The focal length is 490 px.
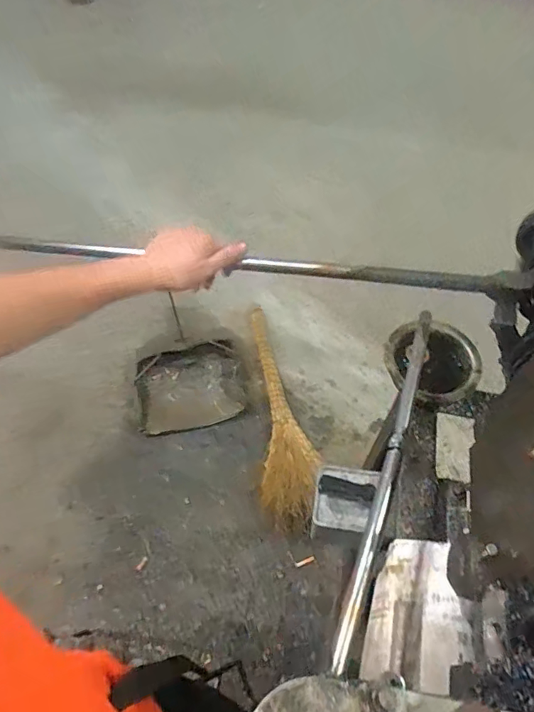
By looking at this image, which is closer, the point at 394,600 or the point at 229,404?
the point at 394,600

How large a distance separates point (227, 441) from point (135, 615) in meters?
0.504

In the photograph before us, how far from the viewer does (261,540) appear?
1.304 metres

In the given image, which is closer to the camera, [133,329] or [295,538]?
[295,538]

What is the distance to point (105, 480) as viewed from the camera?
140.8 cm

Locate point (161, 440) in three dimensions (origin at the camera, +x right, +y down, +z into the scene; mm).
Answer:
(-311, 255, 1479)

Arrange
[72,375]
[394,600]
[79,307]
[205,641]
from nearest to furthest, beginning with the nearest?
[79,307] → [394,600] → [205,641] → [72,375]

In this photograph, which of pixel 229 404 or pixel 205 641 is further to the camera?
pixel 229 404

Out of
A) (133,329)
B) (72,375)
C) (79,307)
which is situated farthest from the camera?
(133,329)

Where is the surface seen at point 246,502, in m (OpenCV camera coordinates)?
(-0.054, 0.411, 1.358)

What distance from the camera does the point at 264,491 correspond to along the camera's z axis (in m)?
1.357

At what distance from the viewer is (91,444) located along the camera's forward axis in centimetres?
146.5

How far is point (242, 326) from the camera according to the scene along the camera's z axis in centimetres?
169.3

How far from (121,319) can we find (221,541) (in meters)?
0.814

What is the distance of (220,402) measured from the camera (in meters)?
1.546

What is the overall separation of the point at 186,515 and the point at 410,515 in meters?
0.864

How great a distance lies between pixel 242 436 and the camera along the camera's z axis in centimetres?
147.7

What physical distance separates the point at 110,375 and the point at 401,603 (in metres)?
1.202

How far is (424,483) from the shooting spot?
2.156 ft

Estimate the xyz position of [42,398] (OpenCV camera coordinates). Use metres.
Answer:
(-0.664, 0.130, 1.499)

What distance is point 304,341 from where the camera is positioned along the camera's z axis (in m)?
1.696

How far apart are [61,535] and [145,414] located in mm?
395

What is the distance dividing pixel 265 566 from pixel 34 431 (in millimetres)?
767
